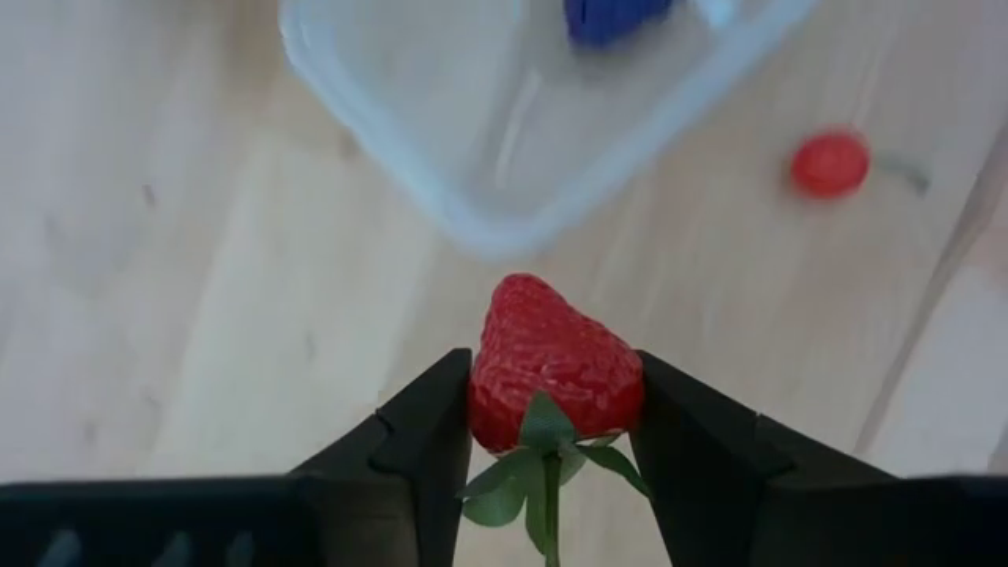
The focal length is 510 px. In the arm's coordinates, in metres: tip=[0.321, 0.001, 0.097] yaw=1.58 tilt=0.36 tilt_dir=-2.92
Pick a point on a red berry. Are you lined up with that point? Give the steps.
Red berry: at (552, 352)
Where the gripper would land: (555, 377)
Gap right in the image ≈ -0.001 m
Gap up in the image ≈ 0.008 m
Image right, in the arm's axes = (cos(yaw), sin(yaw)) = (cos(1.58), sin(1.58)) = (-0.009, 1.000)
Image up, in the arm's axes = (-sin(yaw), cos(yaw)) = (-1.000, -0.009)
Move = gap right × image right + gap up × image up = -0.001 × (-0.009, 1.000) + 0.008 × (-1.000, -0.009) = (-0.008, -0.001) m
Target = tip + move = (0.321, 0.001) + (-0.008, -0.001) = (0.313, 0.000) m
Length of the move = √((-0.008)² + (-0.001)²) = 0.008 m
Lined up (within 0.02 m)? 0.008 < 0.02, so yes
